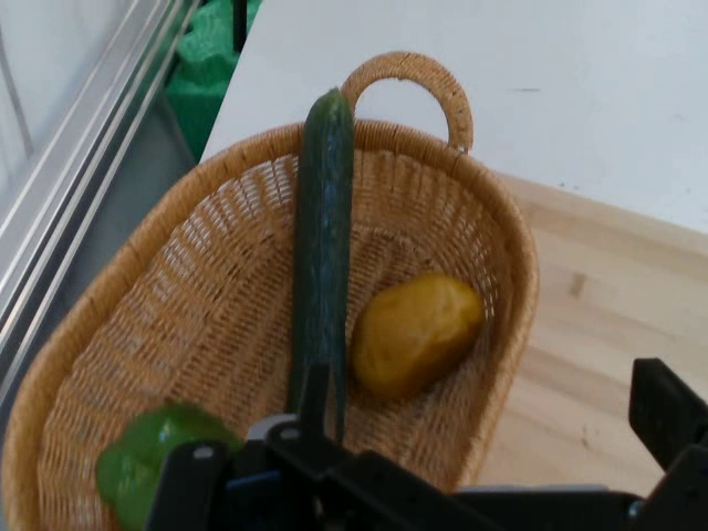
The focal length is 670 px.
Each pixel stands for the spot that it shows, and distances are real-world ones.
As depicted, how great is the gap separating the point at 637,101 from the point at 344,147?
302 mm

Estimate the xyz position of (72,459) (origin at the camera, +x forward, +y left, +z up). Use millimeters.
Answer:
(413, 172, -119)

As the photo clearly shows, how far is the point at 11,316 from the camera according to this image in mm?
568

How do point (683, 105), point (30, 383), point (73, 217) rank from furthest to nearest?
1. point (73, 217)
2. point (683, 105)
3. point (30, 383)

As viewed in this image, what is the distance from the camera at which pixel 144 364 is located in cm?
46.1

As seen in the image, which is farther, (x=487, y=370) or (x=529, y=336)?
(x=529, y=336)

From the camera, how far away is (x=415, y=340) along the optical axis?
1.321ft

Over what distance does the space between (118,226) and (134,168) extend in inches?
3.20

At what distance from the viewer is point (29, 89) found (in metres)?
0.682

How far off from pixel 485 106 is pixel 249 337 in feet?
1.029

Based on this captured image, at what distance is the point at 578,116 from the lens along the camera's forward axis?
0.597 metres

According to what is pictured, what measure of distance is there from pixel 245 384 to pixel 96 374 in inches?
3.74

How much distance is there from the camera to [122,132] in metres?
0.728

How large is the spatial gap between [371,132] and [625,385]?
24.5cm

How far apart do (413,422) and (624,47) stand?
437mm

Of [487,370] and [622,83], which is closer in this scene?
[487,370]

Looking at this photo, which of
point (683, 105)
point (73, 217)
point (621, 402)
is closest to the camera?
point (621, 402)

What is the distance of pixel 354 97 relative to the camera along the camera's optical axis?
0.480 metres

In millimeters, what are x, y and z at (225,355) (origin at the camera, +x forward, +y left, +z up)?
(471, 91, -64)

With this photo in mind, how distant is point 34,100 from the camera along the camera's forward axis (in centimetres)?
69.3

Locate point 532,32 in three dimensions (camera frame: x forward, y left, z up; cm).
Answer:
(67.5, -17.8, 23.3)

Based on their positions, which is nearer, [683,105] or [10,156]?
[683,105]

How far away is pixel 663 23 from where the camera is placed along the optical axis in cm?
65.9
